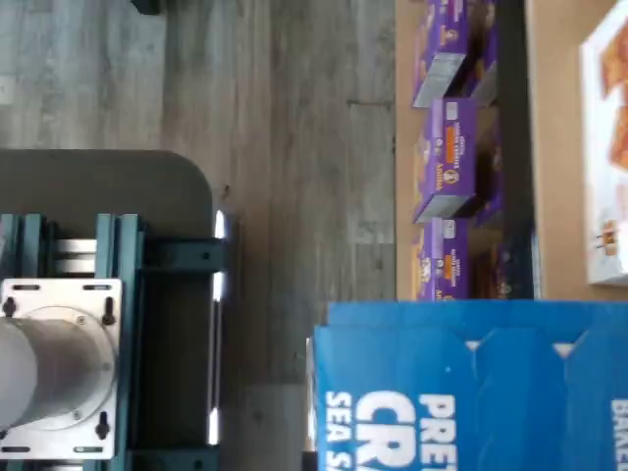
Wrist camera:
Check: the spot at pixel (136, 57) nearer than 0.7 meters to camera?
No
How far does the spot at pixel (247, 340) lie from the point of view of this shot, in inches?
40.5 inches
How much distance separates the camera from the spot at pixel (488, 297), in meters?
0.880 meters
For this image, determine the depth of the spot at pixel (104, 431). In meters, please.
0.617 meters
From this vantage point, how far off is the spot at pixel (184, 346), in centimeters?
70.0 centimeters
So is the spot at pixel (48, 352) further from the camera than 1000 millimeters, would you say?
No
